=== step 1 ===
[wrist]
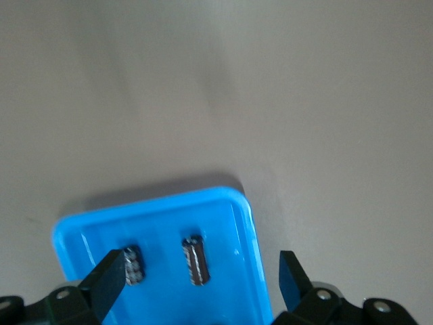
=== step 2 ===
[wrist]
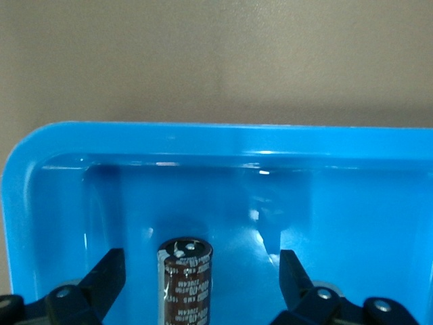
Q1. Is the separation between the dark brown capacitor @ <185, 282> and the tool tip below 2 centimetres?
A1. No

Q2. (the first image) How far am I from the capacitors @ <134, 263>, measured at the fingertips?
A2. Approximately 22 centimetres

